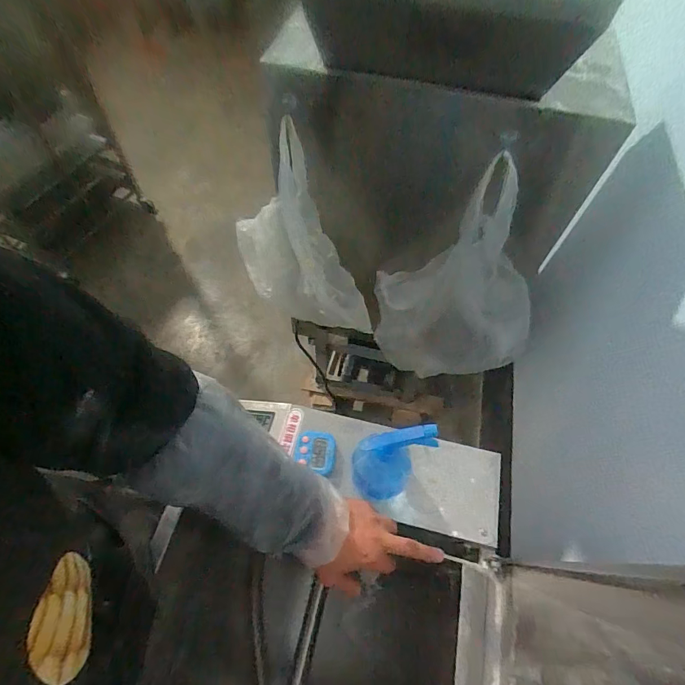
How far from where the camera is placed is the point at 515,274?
82.6 centimetres

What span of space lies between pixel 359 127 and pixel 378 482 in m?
0.645

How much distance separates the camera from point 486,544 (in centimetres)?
59.5

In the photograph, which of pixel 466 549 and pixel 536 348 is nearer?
pixel 466 549

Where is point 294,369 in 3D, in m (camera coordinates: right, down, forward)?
(-0.203, 0.114, 1.733)

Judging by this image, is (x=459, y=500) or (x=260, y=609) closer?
(x=459, y=500)

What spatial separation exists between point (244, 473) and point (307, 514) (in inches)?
4.23

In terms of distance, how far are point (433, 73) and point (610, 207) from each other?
0.715 m

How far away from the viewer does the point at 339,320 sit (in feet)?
3.126

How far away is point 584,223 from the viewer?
3.541 feet

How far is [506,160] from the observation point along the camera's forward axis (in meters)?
0.665

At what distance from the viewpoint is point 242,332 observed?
71.59 inches

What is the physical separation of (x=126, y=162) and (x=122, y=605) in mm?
2239

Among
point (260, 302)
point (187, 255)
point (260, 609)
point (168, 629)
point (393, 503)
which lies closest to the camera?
point (393, 503)

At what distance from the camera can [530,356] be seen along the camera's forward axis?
0.962 metres

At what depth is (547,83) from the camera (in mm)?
569

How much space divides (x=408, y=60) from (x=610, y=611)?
71.4cm

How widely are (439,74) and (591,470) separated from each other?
2.792 feet

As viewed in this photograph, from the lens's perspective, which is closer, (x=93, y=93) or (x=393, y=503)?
(x=393, y=503)

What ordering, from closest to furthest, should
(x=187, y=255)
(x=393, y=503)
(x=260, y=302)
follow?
(x=393, y=503)
(x=260, y=302)
(x=187, y=255)

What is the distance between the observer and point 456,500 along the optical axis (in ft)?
2.039

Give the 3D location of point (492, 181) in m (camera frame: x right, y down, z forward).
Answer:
(0.264, -0.282, 0.715)

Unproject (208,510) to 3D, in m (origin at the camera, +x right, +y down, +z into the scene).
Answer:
(-0.132, 0.165, 0.400)
